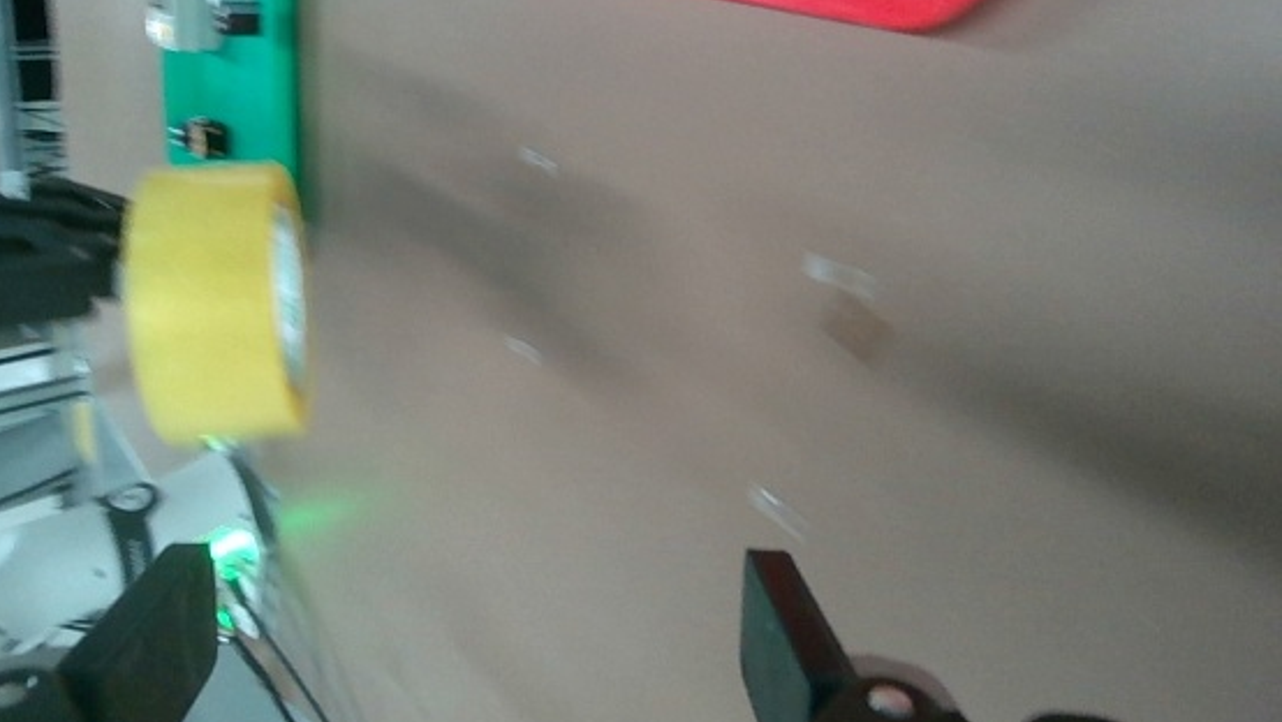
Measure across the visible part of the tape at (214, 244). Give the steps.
Actual span ≈ 12.3 cm
Edges: (209, 168), (221, 436)
Span in pixels = √((221 − 209)² + (436 − 168)²) = 268 px
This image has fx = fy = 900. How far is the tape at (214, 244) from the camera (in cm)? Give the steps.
Depth = focal length × actual span ÷ span in pixels = 900 × 12.3 ÷ 268 = 41.3 cm
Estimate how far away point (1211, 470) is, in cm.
30.6
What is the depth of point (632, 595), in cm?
54.9
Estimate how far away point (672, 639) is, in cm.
52.7
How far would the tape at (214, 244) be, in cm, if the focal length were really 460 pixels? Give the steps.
Depth = focal length × actual span ÷ span in pixels = 460 × 12.3 ÷ 268 = 21.1 cm
